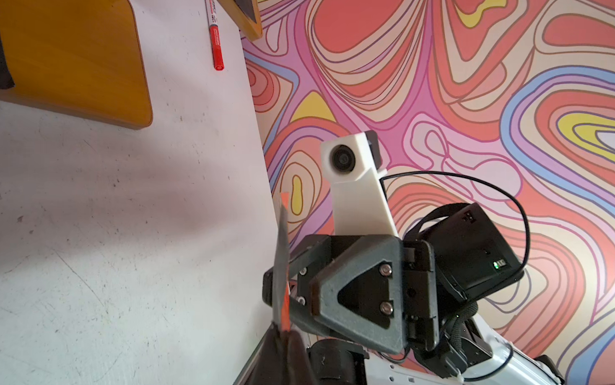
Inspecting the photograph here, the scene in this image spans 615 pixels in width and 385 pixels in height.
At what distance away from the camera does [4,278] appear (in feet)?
0.461

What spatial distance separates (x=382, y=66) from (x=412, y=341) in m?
0.606

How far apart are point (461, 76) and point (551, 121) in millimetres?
189

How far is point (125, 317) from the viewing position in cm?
21.3

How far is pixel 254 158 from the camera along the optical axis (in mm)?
588

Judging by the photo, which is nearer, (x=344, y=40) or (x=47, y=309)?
(x=47, y=309)

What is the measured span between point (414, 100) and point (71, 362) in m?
0.697

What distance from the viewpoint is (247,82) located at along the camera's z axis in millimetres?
631

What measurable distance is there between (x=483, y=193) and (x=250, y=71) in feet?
2.016

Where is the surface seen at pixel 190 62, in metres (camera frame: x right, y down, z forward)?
(-0.174, -0.179, 0.393)

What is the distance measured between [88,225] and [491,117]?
727mm

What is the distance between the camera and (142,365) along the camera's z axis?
220 mm

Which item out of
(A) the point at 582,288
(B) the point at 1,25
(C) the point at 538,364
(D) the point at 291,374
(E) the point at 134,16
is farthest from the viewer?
(A) the point at 582,288

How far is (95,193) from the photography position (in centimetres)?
20.6

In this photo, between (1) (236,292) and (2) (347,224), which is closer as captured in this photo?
(2) (347,224)

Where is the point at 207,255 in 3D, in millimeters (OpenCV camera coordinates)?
(-128, 74, 343)

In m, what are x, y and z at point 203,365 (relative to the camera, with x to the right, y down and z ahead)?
(-0.114, 0.174, 0.296)

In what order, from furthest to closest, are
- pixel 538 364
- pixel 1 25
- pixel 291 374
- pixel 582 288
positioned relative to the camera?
pixel 582 288, pixel 538 364, pixel 1 25, pixel 291 374

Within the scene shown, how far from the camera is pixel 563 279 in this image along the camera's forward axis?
621mm

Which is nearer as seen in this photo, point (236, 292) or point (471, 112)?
point (236, 292)

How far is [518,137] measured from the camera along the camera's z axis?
630 mm

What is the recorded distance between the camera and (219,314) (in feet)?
1.130

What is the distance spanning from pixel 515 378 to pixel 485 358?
0.215 ft
